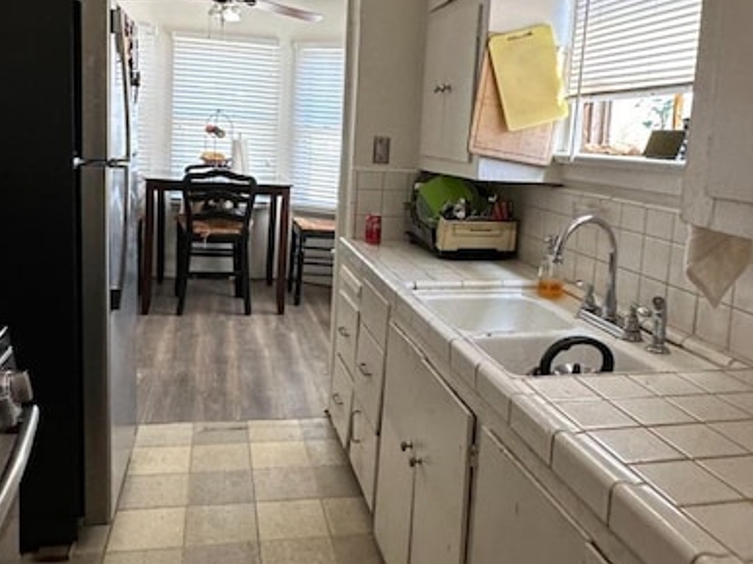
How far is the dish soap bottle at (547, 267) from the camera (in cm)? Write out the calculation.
Endpoints: (549, 237), (549, 300)
True size ≈ 18.7 cm
Size in the image = 300 - 237 = 63 px
Focal length ≈ 650 px
Depth = focal length × true size / size in the image = 650 × 18.7 / 63 = 192.9 cm
